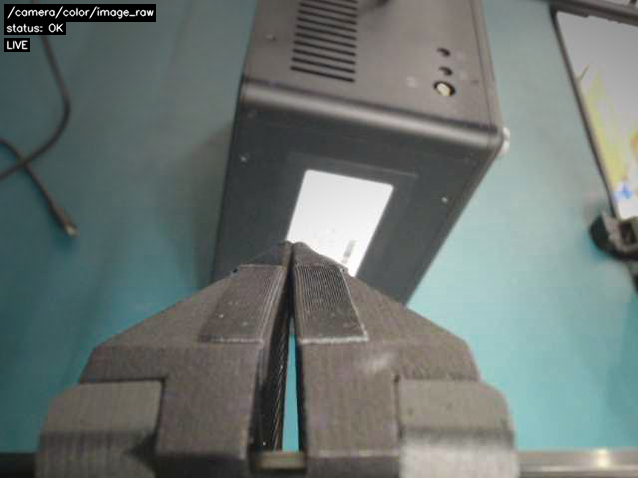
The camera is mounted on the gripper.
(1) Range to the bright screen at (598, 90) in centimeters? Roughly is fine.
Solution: around 67 centimetres
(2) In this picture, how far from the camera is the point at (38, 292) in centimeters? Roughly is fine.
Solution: around 41 centimetres
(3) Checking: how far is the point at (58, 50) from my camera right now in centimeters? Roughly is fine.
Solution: around 56 centimetres
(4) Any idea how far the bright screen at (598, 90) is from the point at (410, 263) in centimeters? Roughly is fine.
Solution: around 45 centimetres
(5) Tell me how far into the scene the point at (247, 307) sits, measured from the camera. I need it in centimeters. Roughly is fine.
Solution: around 11 centimetres
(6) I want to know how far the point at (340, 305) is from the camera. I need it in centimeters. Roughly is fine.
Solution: around 11 centimetres
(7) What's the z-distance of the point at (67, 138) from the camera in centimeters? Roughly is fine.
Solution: around 49 centimetres
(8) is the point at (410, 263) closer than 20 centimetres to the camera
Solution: no
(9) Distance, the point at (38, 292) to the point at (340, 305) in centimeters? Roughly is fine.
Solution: around 35 centimetres
